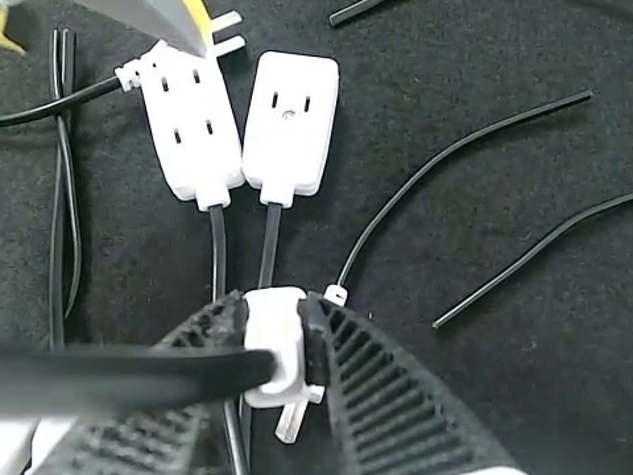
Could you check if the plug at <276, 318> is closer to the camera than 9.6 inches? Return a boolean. true
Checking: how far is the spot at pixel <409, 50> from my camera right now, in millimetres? 241 millimetres
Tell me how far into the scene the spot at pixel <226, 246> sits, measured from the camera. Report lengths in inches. 8 inches
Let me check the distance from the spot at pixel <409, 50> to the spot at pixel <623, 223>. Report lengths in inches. 4 inches
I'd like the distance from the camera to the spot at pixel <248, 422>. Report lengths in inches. 8 inches
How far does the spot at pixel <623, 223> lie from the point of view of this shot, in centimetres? 21 centimetres
